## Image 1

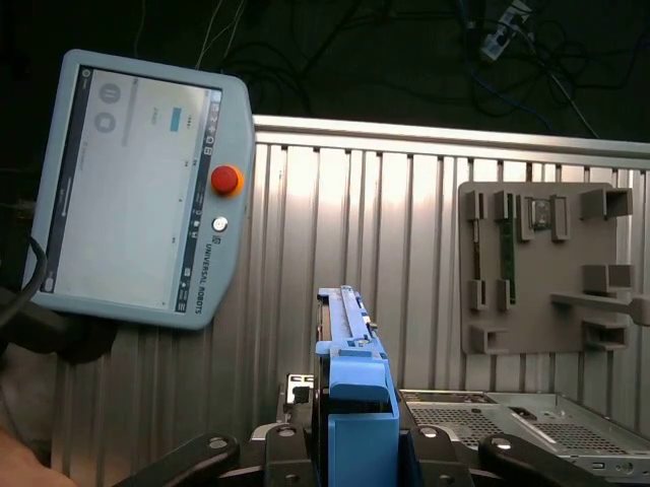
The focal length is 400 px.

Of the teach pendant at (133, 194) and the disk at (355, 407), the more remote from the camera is the teach pendant.
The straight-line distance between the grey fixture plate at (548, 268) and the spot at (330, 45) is 113.0 cm.
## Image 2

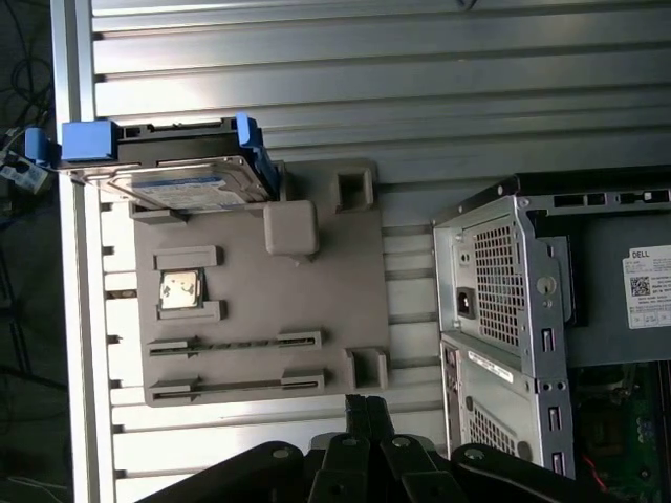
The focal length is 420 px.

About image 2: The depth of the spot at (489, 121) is 38.1 cm.
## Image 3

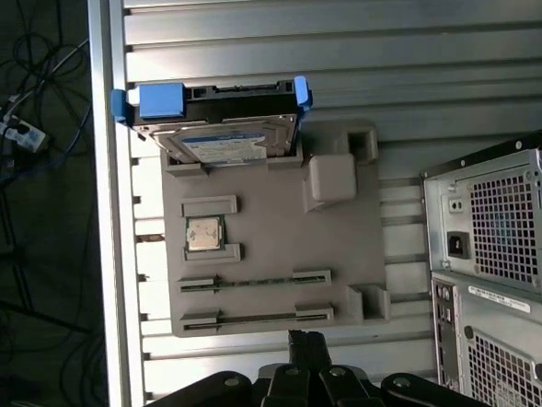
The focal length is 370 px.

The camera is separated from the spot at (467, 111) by 37.8 cm.
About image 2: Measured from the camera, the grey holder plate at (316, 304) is 36.5 cm away.
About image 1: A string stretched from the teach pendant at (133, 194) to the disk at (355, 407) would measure 42.2 cm.
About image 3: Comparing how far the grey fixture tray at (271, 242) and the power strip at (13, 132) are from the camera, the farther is the power strip.
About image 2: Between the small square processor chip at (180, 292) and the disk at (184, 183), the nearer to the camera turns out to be the disk.
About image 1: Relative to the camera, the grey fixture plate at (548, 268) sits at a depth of 50.8 cm.
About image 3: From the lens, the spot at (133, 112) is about 22.3 cm away.
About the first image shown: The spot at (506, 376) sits 50.8 cm from the camera.
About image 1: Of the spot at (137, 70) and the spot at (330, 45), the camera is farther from the spot at (330, 45).
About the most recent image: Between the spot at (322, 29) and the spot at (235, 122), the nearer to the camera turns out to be the spot at (235, 122).
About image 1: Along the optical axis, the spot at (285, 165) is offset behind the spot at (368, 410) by 38.2 cm.
